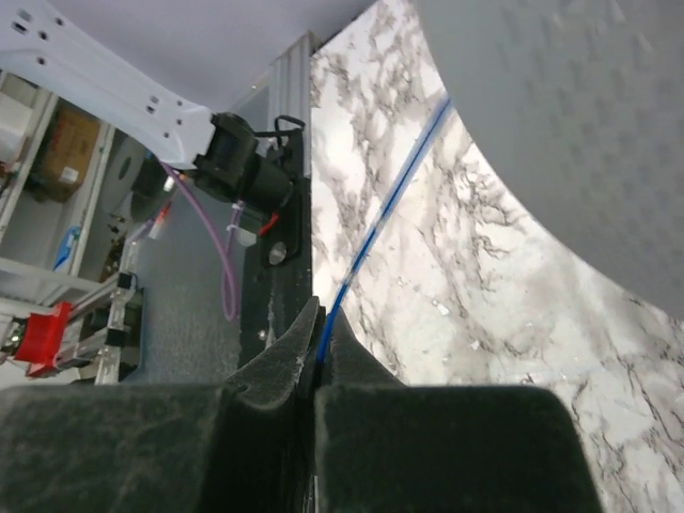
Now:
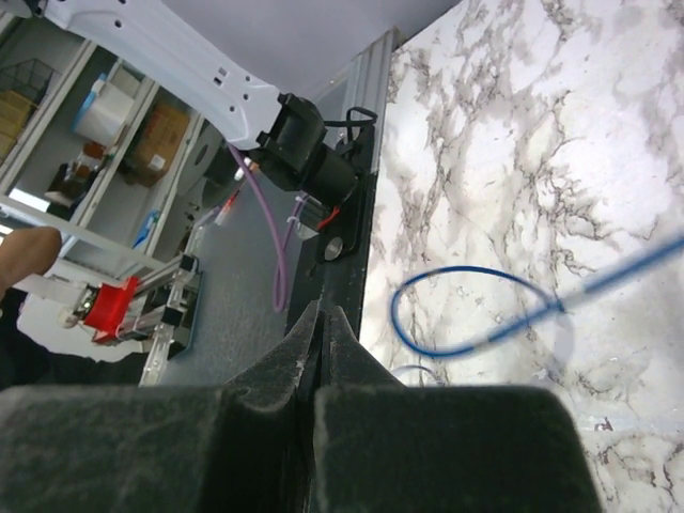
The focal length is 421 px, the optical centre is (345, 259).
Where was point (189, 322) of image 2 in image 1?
[136, 340]
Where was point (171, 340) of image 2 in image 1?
[119, 361]
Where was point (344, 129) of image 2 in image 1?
[274, 138]
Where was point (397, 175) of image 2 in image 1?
[329, 178]
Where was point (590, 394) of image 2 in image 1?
[514, 356]
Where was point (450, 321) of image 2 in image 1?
[394, 309]
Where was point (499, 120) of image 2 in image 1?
[416, 122]
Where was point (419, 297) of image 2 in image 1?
[364, 291]
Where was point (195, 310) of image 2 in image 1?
[140, 328]
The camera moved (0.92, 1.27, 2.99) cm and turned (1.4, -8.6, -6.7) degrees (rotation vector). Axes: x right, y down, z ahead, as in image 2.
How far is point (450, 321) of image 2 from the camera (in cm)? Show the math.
In image 1: (394, 309)
Lens distortion: small
With the camera's turn undone = (394, 309) rotated by (-1.4, 8.6, 6.7) degrees = (453, 330)
Parallax in y = 330 - 321 = 9 px, too small to triangulate
Depth by eye ≈ 34.5 cm
